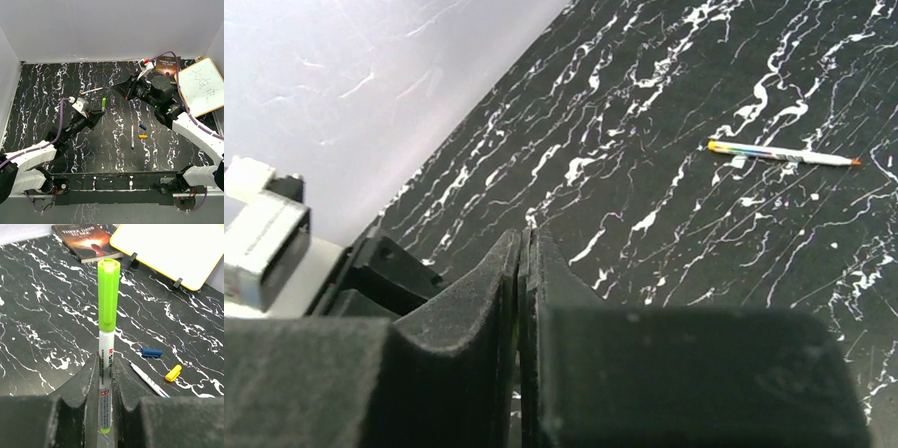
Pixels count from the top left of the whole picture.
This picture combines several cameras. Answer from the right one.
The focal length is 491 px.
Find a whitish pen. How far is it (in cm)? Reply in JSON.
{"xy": [783, 154], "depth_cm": 45.3}
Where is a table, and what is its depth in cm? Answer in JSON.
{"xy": [703, 56], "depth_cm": 58.0}
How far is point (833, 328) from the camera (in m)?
0.362
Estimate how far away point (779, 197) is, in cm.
44.0
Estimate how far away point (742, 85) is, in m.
0.527
